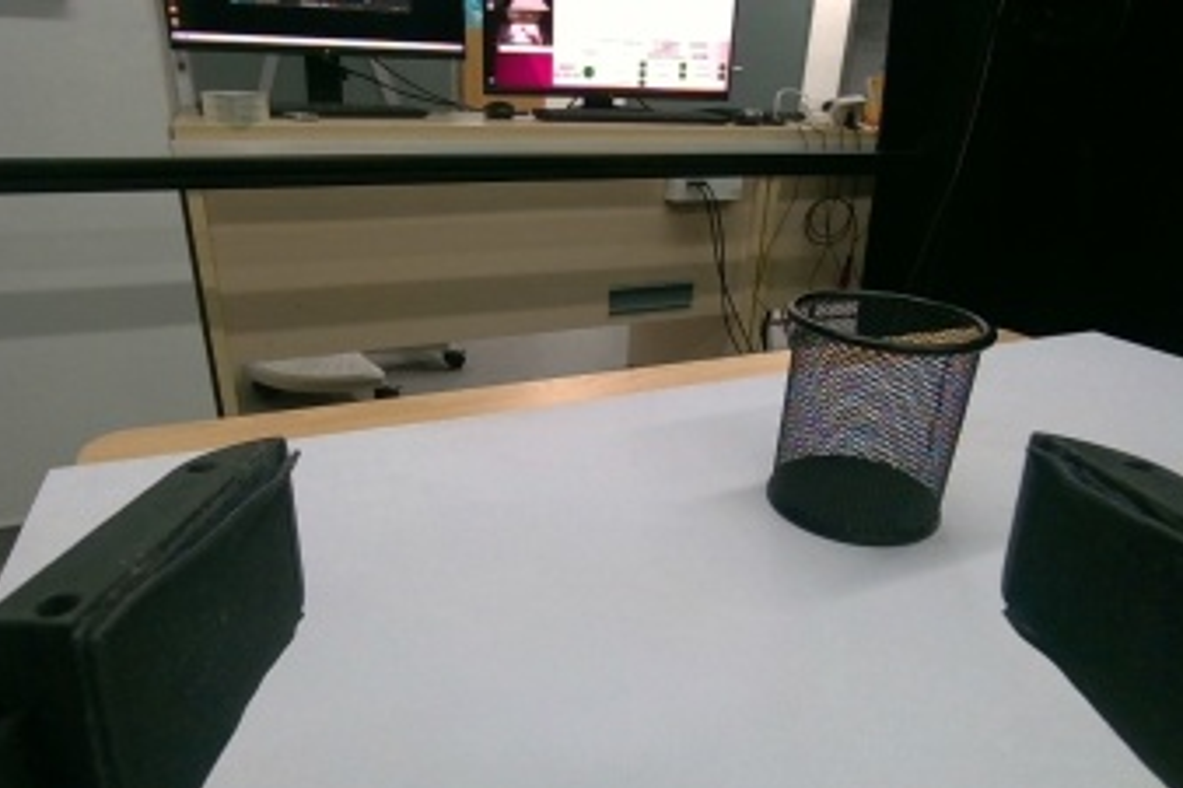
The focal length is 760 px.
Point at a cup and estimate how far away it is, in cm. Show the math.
Pixel: (883, 344)
Opposite edges: (787, 399), (958, 437)
Span in the image = √((958 − 787)² + (437 − 399)²) = 175 px
True span ≈ 7.5 cm
Depth = focal length × true span ÷ span in the image = 760 × 7.5 ÷ 175 = 32.6 cm
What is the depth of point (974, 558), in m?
0.34
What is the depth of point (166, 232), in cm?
126.0
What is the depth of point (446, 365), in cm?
228.0
